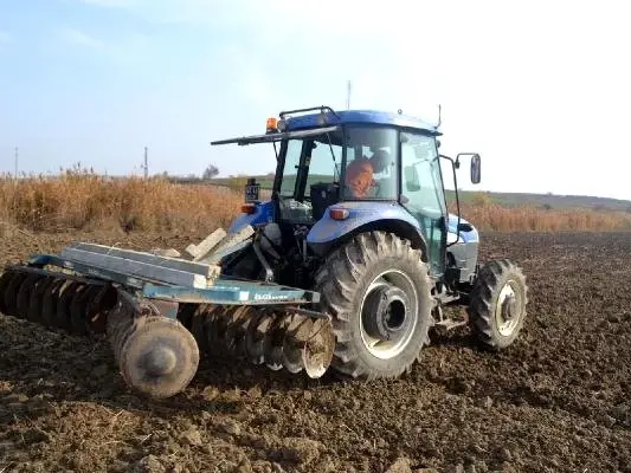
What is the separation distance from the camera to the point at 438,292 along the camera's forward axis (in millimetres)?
6055

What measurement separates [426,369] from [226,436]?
2161 mm

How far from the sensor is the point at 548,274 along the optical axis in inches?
478

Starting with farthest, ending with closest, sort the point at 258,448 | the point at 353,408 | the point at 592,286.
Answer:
1. the point at 592,286
2. the point at 353,408
3. the point at 258,448

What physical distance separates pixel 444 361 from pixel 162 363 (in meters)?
2.90

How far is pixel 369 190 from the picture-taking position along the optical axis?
529 cm

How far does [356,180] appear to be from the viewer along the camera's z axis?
5.25 metres

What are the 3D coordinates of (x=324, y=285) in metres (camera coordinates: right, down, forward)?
(0.07, 0.35, 4.58)

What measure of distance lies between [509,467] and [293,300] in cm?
167

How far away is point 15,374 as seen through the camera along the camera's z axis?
15.0 feet

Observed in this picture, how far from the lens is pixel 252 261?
18.0ft

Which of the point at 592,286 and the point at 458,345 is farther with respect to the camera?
the point at 592,286

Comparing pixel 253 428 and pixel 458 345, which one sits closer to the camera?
pixel 253 428

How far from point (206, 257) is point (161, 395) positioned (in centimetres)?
151

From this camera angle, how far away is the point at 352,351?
4.60 meters

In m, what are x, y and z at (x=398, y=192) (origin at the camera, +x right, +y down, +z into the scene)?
(0.69, -0.37, 5.44)

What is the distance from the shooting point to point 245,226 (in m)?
5.69

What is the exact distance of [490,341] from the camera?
6.09 m

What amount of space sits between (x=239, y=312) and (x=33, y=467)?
5.21ft

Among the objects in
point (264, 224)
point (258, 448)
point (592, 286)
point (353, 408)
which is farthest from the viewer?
point (592, 286)

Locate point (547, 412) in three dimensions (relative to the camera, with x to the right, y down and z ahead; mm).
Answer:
(1636, 1239, 4578)

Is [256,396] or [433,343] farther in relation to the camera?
[433,343]

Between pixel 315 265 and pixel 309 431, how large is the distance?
155 centimetres
